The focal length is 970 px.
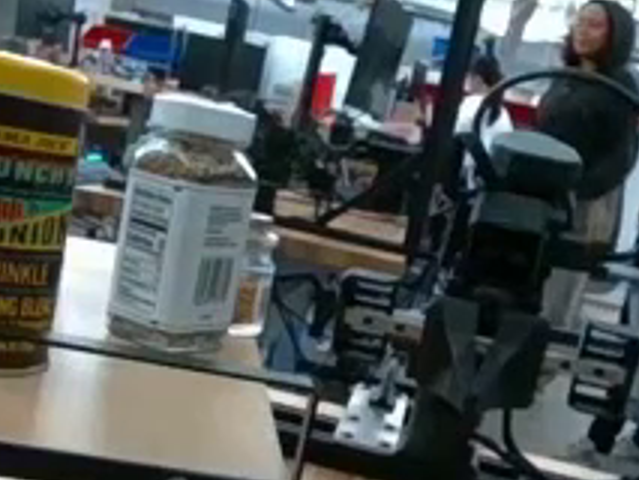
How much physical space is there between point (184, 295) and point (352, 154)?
2353mm

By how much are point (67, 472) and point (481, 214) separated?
14.52 inches

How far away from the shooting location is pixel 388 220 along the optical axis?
2752 millimetres

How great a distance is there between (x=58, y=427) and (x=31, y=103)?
0.114 metres

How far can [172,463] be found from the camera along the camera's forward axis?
0.295m

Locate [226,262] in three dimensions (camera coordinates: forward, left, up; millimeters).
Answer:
(481, 45, -12)

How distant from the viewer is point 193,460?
299 millimetres

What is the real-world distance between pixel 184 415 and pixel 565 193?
0.359 m

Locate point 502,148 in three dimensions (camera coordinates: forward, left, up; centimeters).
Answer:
(62.7, -11.6, 5.6)

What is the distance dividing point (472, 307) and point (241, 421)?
0.246 meters

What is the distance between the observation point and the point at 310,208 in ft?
8.735

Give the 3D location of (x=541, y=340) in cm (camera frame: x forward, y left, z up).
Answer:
(57.2, -13.2, -6.0)

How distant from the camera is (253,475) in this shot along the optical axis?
11.66 inches

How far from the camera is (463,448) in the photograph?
2.469 feet

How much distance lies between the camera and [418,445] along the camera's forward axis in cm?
75.2

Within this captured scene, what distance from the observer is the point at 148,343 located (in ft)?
1.512

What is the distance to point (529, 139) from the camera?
63.6 centimetres
